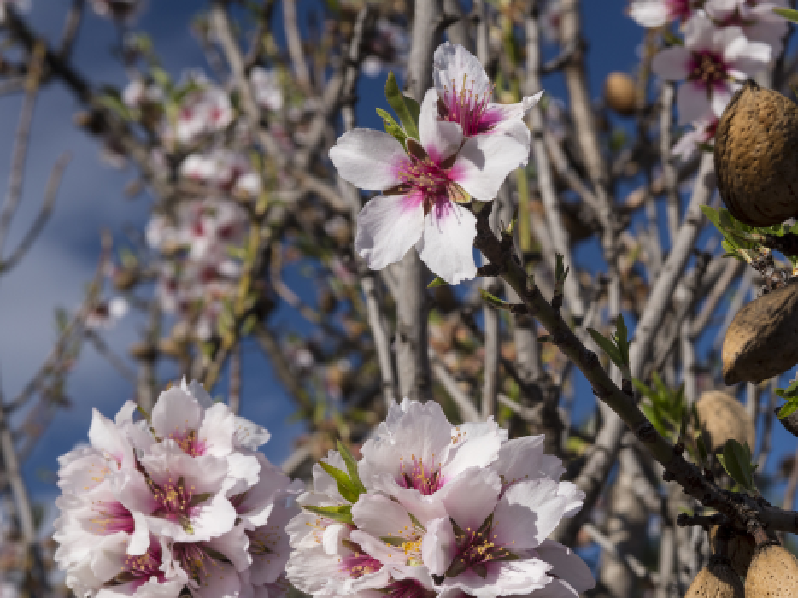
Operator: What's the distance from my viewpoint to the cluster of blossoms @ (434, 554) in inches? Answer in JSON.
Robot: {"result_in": 9.5}
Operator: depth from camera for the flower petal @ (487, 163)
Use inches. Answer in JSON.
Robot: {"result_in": 9.8}
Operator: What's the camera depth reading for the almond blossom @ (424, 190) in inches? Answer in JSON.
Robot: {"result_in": 10.2}
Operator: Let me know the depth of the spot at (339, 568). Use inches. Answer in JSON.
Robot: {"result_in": 10.5}
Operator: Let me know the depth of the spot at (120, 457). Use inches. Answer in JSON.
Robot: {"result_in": 12.8}
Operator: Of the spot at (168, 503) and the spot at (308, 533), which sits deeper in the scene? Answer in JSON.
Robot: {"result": "spot at (168, 503)"}
